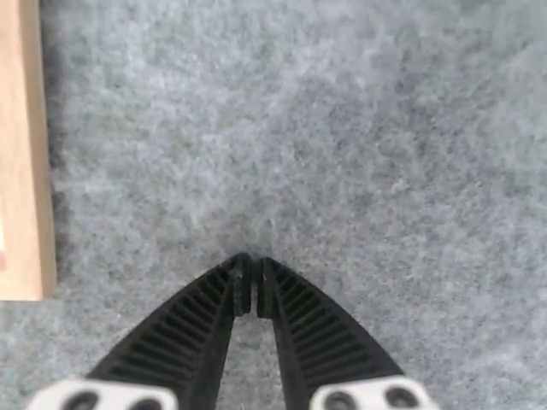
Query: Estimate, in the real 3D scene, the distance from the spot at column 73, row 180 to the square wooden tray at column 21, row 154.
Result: 1.5 cm.
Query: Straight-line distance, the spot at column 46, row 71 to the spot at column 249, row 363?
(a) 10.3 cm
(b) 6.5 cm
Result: (a) 10.3 cm
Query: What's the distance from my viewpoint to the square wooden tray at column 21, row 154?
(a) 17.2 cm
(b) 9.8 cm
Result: (b) 9.8 cm
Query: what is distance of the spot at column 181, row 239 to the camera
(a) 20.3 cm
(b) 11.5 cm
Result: (b) 11.5 cm
